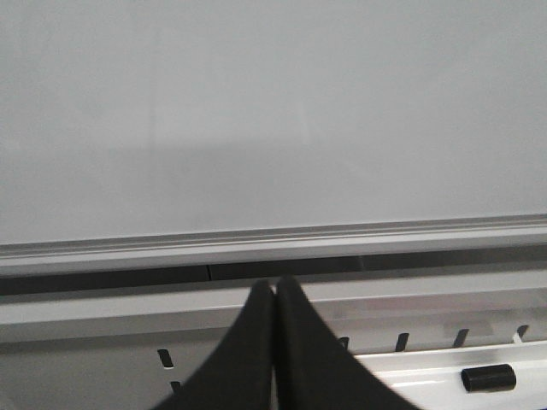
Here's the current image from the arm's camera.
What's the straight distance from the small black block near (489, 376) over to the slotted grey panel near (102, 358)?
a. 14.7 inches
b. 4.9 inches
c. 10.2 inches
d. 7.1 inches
c
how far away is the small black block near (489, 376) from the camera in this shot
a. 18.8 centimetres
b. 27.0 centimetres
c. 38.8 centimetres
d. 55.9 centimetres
b
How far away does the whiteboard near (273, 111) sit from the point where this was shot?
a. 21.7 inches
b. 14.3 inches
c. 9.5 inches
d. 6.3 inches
c
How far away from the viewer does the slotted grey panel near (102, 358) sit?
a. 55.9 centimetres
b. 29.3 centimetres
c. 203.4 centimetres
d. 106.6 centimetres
b
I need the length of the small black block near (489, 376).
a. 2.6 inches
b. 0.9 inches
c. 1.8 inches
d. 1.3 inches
d
